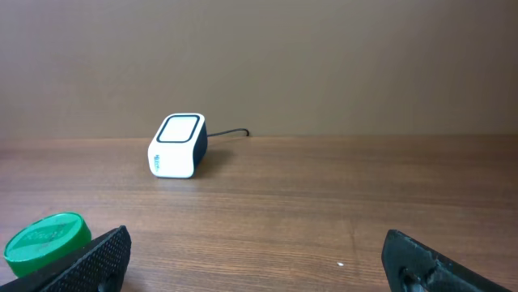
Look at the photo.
Would the green-lidded jar remain out ahead of the end effector after it moves 7 cm forward?
(A) No
(B) Yes
(B) Yes
Is the green-lidded jar to the gripper's left or to its right?
(A) left
(B) right
(A) left
